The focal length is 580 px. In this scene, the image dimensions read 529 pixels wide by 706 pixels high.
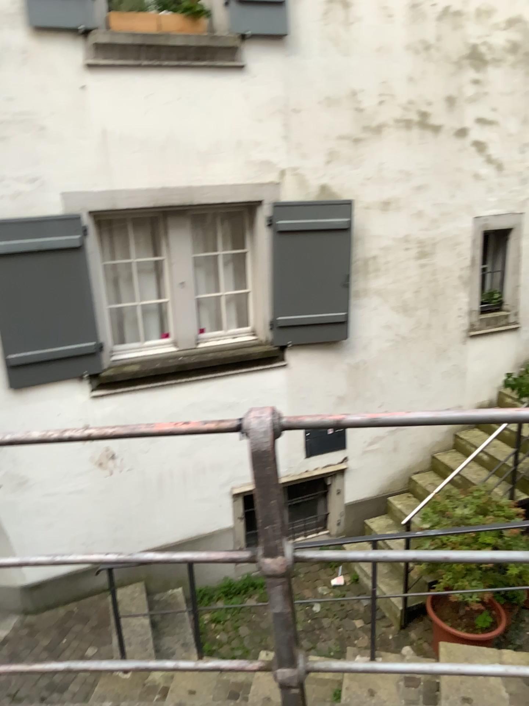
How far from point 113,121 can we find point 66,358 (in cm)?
174

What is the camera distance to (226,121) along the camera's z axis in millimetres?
4410

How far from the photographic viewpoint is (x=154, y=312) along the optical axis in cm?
484

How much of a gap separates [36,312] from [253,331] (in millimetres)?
1743

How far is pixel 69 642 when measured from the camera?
4441 millimetres

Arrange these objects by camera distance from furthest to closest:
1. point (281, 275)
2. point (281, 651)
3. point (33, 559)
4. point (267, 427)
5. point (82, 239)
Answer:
point (281, 275) → point (82, 239) → point (33, 559) → point (281, 651) → point (267, 427)

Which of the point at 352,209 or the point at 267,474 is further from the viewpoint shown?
the point at 352,209

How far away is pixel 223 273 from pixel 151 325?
2.42ft

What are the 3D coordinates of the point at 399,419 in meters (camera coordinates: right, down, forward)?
(0.27, 0.14, 1.18)

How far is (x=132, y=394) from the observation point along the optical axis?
4.67 meters

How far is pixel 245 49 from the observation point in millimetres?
4320

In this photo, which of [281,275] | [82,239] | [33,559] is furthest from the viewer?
[281,275]

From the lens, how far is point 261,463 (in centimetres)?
119

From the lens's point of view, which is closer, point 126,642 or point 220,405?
point 126,642

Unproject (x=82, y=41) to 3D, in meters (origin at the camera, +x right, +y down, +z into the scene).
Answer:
(-1.22, -2.07, 3.91)

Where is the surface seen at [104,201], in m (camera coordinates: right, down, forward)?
(-1.17, -1.08, 4.24)

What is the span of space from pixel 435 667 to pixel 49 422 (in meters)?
3.50

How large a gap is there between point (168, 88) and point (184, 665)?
12.6 feet

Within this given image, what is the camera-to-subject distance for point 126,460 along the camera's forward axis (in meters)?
4.66

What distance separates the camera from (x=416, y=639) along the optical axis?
3.62 meters

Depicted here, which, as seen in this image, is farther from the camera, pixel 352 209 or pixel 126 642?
pixel 352 209

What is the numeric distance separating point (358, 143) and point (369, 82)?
48cm

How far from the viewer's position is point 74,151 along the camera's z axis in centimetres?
406
